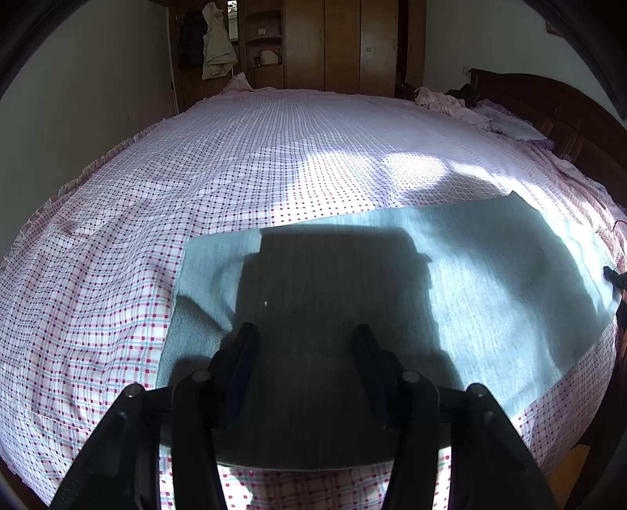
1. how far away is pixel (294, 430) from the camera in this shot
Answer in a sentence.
From the viewpoint of this photo, pixel (294, 430) is 8.7 cm away.
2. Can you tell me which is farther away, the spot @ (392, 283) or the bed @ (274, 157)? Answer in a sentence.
Of the spot @ (392, 283) and the bed @ (274, 157), the one with the larger depth is the bed.
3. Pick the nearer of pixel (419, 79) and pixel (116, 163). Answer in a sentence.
Of the two, pixel (419, 79) and pixel (116, 163), the one nearest the camera is pixel (116, 163).
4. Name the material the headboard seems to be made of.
Dark brown wood
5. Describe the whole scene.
A large bed with a pink and white checked cover fills most of a bedroom, and a blue-green piece of fabric lies spread out near the front, partly lit by sunlight. Black gripper fingers reach in from the bottom of the view. Behind the bed are wooden wardrobes with clothes hanging at the left, and a dark wooden headboard stands on the right.
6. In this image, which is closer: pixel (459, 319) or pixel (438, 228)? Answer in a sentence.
Between pixel (459, 319) and pixel (438, 228), the one closer to the camera is pixel (459, 319).
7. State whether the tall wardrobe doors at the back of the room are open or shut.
The tall wardrobe doors appear to be shut.
